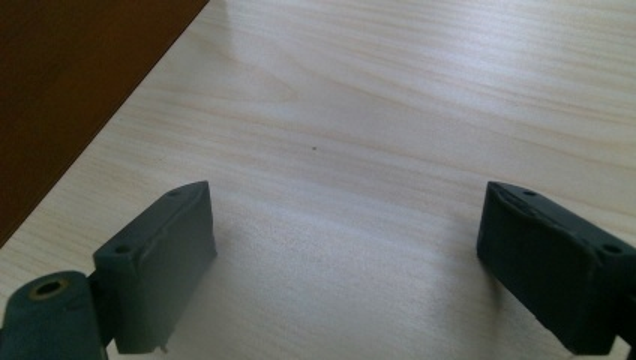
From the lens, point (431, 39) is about 17.0 centimeters away.
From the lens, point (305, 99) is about 15.4 centimeters away.
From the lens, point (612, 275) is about 6.1 centimeters away.
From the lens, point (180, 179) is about 13.8 centimeters away.
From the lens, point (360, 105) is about 15.1 centimeters away.
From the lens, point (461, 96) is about 15.1 centimeters away.
